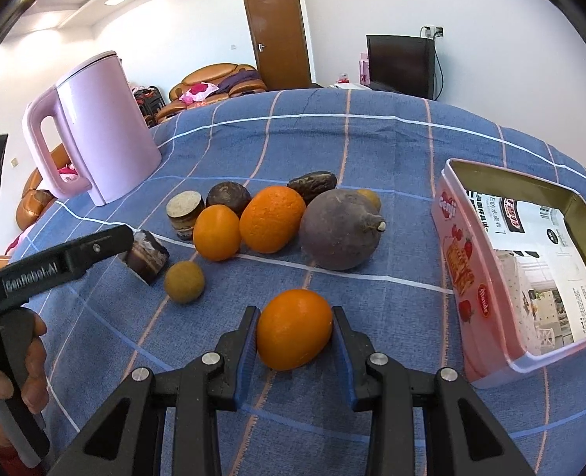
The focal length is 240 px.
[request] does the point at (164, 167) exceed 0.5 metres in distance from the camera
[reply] No
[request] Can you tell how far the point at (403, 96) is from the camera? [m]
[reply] Roughly 0.216 metres
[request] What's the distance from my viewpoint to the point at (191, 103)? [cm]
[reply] Roughly 262.2 centimetres
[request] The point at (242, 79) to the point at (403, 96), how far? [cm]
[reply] Roughly 338.2 centimetres
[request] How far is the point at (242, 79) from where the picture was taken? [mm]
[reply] Roughly 2769 millimetres
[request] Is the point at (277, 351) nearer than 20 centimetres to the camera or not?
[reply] Yes
